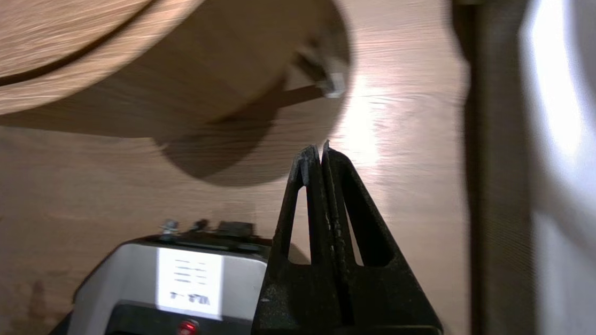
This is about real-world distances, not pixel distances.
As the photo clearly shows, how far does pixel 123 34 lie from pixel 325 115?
1.940ft

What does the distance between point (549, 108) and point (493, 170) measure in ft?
0.68

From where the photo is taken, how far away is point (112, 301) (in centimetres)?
53.2

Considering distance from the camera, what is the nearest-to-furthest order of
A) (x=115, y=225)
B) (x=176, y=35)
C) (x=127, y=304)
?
1. (x=176, y=35)
2. (x=127, y=304)
3. (x=115, y=225)

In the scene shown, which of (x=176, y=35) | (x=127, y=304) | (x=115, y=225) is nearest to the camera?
(x=176, y=35)

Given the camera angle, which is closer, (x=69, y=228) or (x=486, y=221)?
(x=486, y=221)

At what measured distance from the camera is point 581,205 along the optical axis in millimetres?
312

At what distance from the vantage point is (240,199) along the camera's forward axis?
764 millimetres

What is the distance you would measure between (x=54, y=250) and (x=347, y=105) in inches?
32.12

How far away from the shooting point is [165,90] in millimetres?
214

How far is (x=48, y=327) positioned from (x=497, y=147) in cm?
108.1

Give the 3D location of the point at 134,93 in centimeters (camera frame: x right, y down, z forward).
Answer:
(-9.6, -4.3, 19.6)

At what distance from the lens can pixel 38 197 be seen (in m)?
0.86

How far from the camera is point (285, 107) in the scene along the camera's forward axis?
2.465ft

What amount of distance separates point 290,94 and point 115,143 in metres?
0.45

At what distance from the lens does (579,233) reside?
31.9 cm

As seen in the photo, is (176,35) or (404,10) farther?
(404,10)

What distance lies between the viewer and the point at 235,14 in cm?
18.6

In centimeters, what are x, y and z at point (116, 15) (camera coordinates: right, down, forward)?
(-8.8, -7.4, 16.2)

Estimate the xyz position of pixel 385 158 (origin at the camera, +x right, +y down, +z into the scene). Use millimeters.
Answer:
(175, -19, 711)

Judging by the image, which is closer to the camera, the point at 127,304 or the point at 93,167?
the point at 127,304

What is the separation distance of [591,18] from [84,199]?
977 mm

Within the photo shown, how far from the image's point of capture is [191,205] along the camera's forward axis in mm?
786
